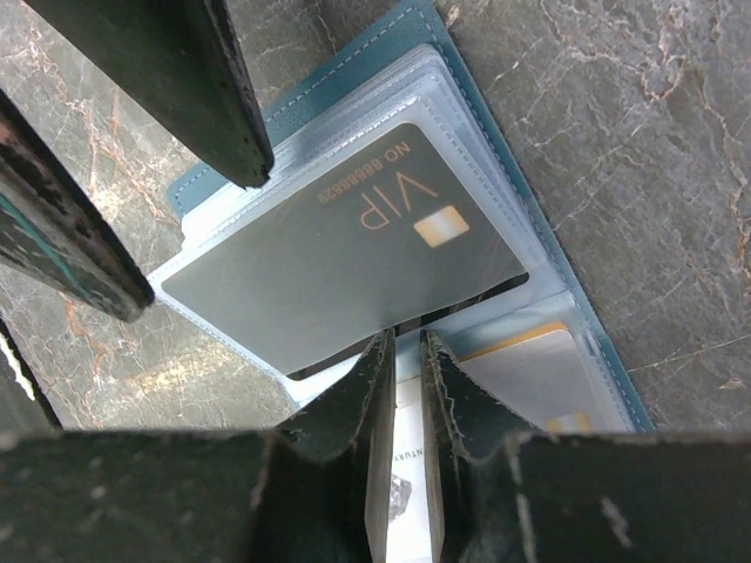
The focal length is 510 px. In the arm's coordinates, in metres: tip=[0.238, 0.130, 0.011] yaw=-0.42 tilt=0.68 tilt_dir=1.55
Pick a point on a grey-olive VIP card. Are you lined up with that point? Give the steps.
Grey-olive VIP card: pixel (379, 246)
Spot straight below the gripper: (407, 340)
Gap right in the image ≈ -0.002 m
Gap up in the image ≈ 0.031 m
Image right, in the arm's axes = (cos(yaw), sin(yaw)) = (cos(-0.42), sin(-0.42)) = (0.913, -0.408)
Image up, in the arm's axes = (-sin(yaw), cos(yaw)) = (0.408, 0.913)
Move = gap right * image right + gap up * image up = -0.002 * (0.913, -0.408) + 0.031 * (0.408, 0.913) = (0.011, 0.029) m
New position = tip + move = (0.238, 0.130) + (0.011, 0.029) = (0.249, 0.159) m
Distance to move = sqrt(0.011^2 + 0.029^2) = 0.031 m
Lined up (within 0.02 m)? 0.031 >= 0.02, so no
